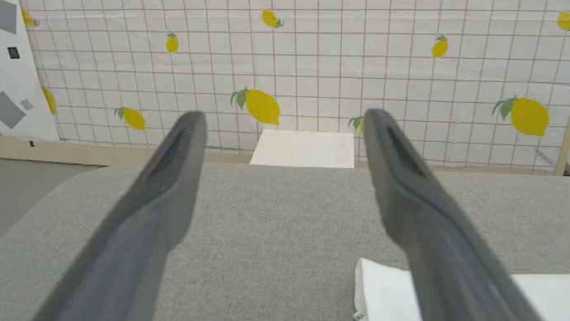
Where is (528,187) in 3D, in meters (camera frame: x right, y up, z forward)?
(0.240, -0.026, 0.419)

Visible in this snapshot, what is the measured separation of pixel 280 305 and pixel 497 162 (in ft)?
2.76

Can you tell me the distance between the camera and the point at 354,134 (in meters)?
0.98

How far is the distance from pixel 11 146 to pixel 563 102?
1.42 meters

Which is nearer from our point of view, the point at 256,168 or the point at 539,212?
the point at 539,212

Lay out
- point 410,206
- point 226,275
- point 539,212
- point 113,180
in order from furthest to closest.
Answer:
point 113,180 → point 539,212 → point 226,275 → point 410,206

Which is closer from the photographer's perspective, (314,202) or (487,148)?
(314,202)

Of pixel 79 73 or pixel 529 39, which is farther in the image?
pixel 79 73

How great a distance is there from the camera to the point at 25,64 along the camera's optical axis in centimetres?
99.4

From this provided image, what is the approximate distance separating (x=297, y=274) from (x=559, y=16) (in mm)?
798

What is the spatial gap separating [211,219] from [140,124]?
2.450ft

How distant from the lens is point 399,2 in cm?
81.3

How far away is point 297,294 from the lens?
311 millimetres

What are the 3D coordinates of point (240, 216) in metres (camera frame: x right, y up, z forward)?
(-0.043, -0.052, 0.395)

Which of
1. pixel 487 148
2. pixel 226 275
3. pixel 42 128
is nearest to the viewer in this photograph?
pixel 226 275

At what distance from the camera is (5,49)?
97.7 cm

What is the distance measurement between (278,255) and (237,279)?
39 mm

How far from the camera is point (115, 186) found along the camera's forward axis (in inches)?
17.81

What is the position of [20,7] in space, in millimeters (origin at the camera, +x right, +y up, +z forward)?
(-642, 364, 910)

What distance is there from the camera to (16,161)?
3.925ft

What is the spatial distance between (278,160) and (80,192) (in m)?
0.50

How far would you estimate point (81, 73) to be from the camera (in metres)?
0.99

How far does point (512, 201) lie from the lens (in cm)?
39.8
